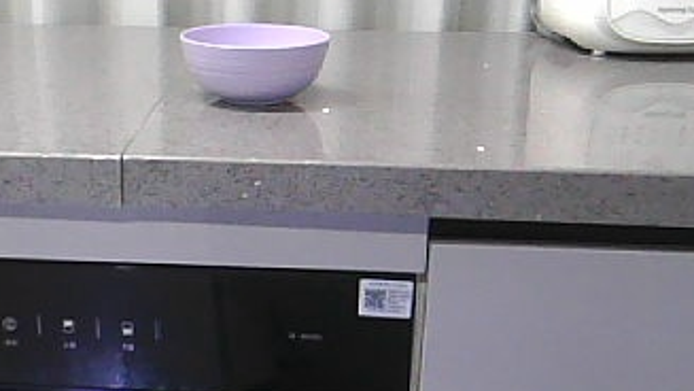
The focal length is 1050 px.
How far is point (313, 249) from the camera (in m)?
0.784
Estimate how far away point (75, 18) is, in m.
1.412
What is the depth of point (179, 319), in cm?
81.7
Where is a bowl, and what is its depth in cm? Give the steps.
Position in the image: (249, 62)
Edges: (185, 63), (321, 63)
Size in the image = 321 − 185 = 136 px
Actual size ≈ 11.7 cm
Distance = focal length × actual size / size in the image = 1050 × 11.7 / 136 = 90.3 cm
